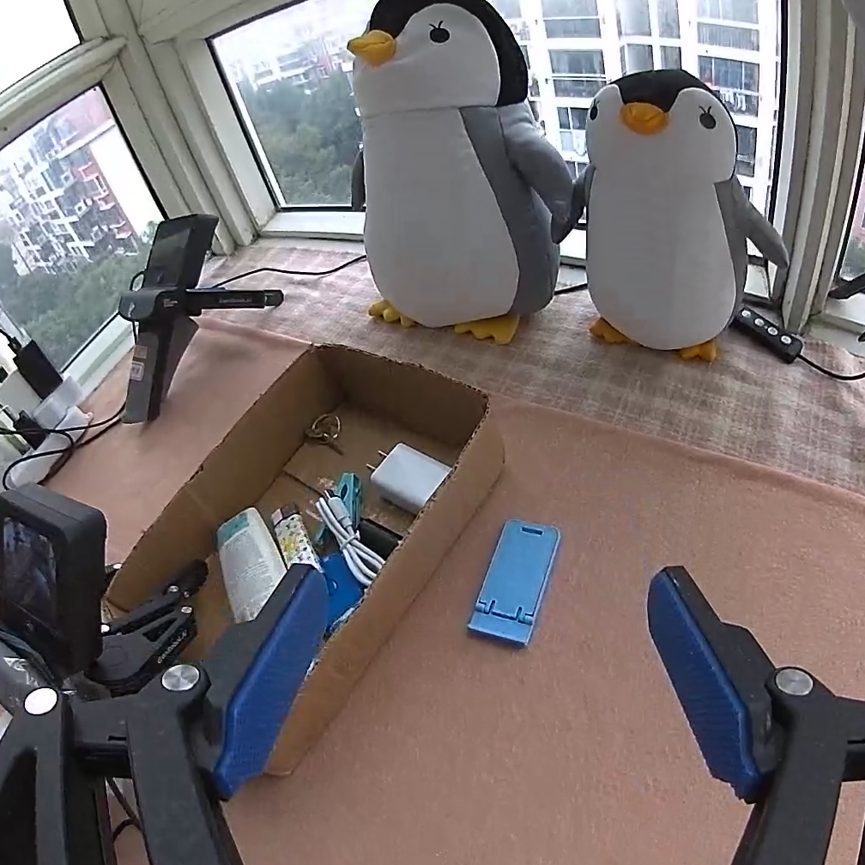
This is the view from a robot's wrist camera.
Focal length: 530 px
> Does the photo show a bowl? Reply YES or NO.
NO.
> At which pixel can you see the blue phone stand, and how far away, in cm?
(516, 579), 30.4 centimeters
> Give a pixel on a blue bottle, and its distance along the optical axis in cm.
Not visible.
